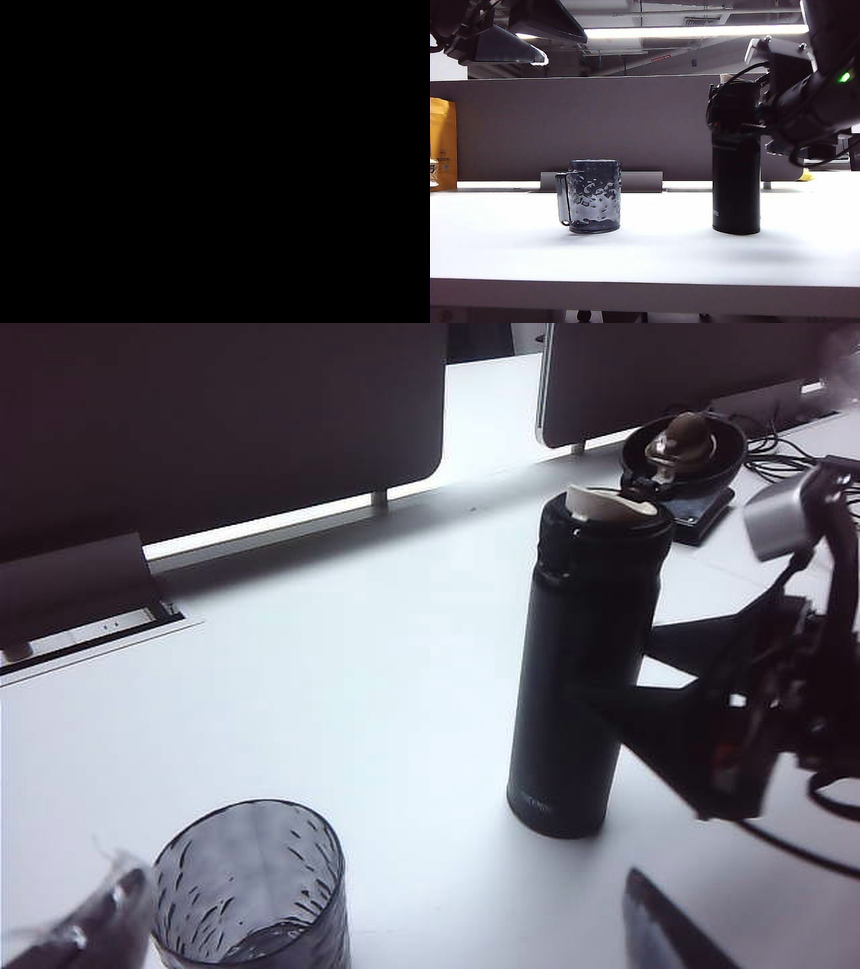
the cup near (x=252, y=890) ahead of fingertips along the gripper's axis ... 14.1 centimetres
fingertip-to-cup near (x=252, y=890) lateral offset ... left 8.6 centimetres
